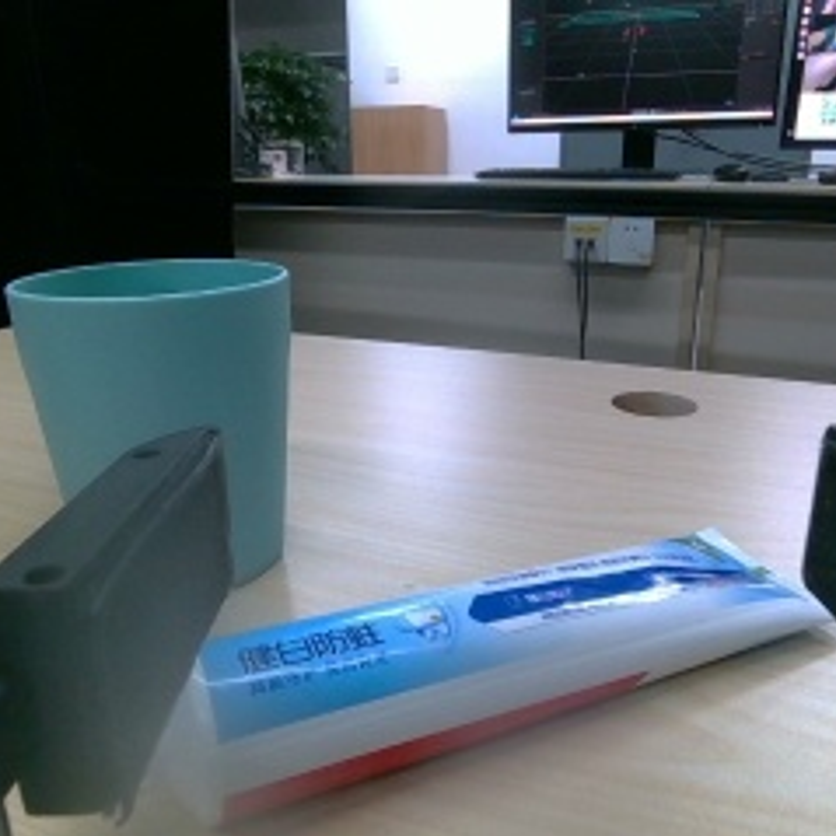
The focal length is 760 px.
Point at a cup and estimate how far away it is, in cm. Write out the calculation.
Position in the image: (152, 337)
Edge pixels: (40, 421), (285, 421)
Span in pixels = 285 - 40 = 245 px
Physical span ≈ 7.2 cm
Depth = focal length * physical span / span in pixels = 760 * 7.2 / 245 = 22.3 cm
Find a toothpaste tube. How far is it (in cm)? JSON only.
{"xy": [327, 697], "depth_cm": 16.0}
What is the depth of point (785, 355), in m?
1.43
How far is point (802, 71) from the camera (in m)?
1.53
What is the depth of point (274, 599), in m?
0.25
